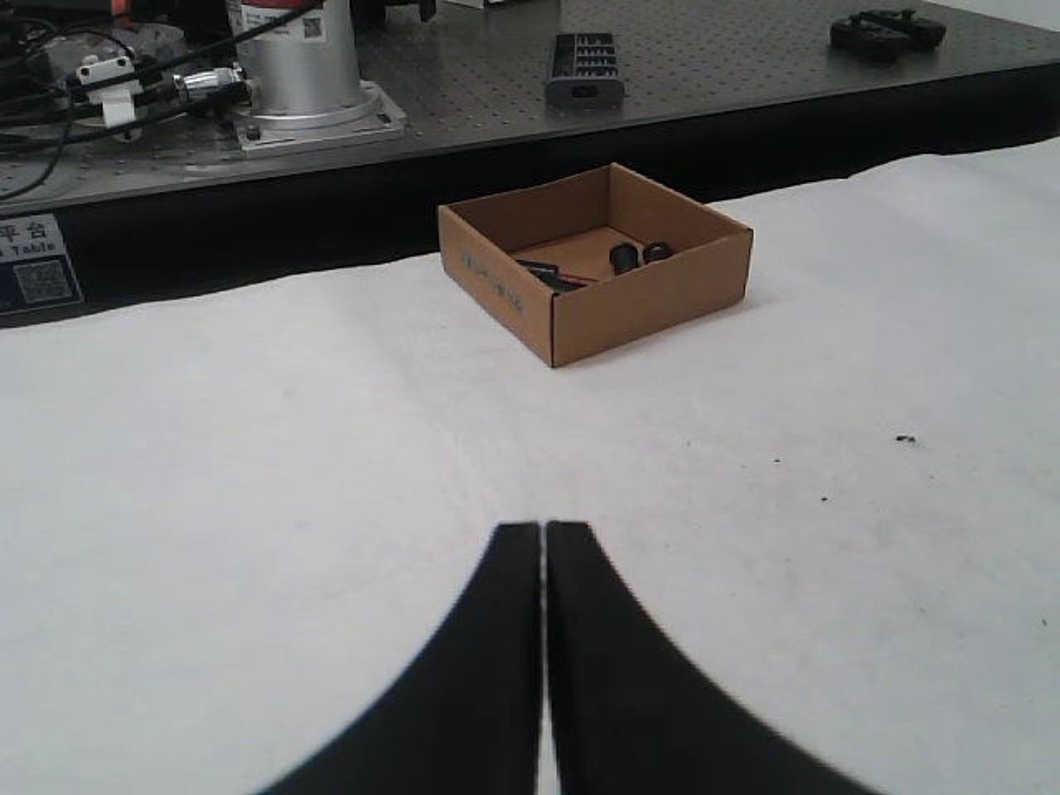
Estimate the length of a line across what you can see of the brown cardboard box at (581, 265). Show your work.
True span ~ 18.0 cm
Edges: (471, 293), (745, 226)
Apparent span = sqrt((745 - 471)**2 + (293 - 226)**2) = 282 px
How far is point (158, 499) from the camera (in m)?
0.393
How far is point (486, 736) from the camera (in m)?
0.067
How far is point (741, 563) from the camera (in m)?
0.350
